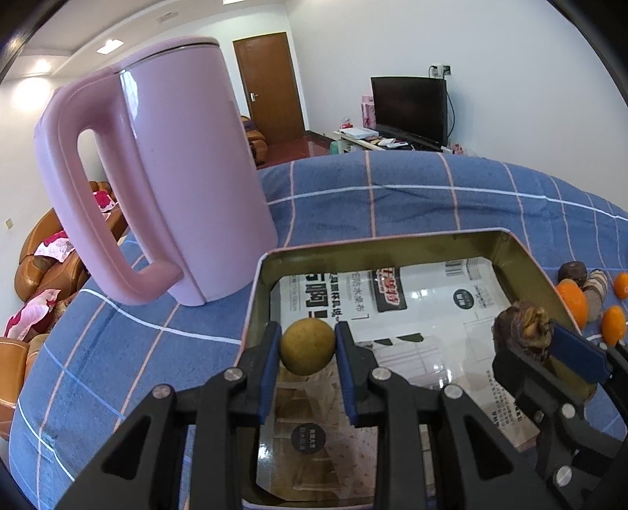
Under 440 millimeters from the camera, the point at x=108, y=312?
yes

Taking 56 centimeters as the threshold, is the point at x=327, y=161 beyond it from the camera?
no

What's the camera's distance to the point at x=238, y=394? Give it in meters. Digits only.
0.070

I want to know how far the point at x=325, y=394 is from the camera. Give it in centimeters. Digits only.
12.9

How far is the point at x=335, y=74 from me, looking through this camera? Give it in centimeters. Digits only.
211.6

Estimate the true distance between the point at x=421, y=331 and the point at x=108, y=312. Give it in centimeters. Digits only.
28.5

